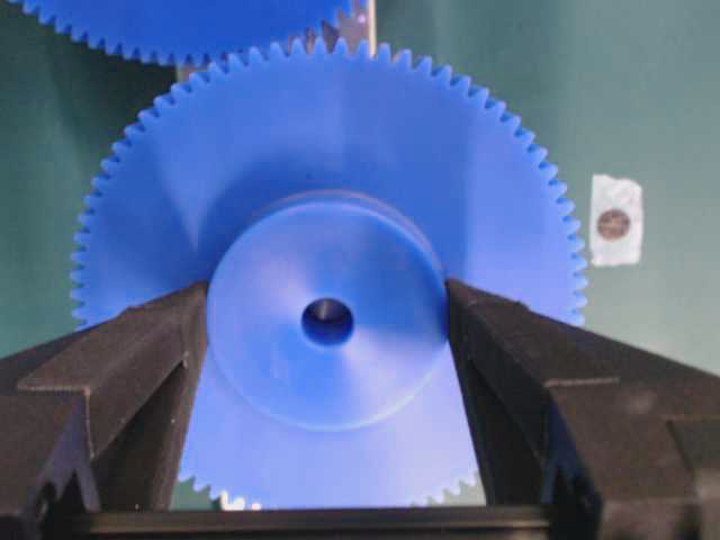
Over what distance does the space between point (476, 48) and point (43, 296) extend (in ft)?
0.593

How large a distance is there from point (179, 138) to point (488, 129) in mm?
65

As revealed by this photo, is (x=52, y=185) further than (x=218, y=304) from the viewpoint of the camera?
Yes

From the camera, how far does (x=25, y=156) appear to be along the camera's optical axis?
9.97 inches

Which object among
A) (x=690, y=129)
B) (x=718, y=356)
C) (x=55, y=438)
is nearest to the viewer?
(x=55, y=438)

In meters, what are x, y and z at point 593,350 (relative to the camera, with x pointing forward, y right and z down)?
(0.109, 0.037, 0.013)

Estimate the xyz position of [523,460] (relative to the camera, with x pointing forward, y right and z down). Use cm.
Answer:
(12.4, 3.1, 3.4)

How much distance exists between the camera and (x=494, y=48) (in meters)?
0.237

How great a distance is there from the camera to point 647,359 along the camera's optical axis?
0.342 feet

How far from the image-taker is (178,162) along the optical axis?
151 mm

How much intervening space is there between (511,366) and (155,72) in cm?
17.9

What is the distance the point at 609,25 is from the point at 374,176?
13.2 cm

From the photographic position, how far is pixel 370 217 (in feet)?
0.448

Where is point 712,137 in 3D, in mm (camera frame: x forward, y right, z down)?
(244, 125, -44)

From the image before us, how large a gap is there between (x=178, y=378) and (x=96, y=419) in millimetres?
40

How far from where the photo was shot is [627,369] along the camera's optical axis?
0.328ft

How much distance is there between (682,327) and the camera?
26.5 cm

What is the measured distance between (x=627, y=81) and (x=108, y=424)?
0.204m

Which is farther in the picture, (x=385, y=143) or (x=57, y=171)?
(x=57, y=171)

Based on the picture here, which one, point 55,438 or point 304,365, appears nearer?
point 55,438

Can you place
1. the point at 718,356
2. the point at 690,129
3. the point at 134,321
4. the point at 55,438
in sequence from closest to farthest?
1. the point at 55,438
2. the point at 134,321
3. the point at 690,129
4. the point at 718,356

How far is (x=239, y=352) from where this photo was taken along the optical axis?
0.146 meters

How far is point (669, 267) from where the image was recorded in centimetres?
25.8
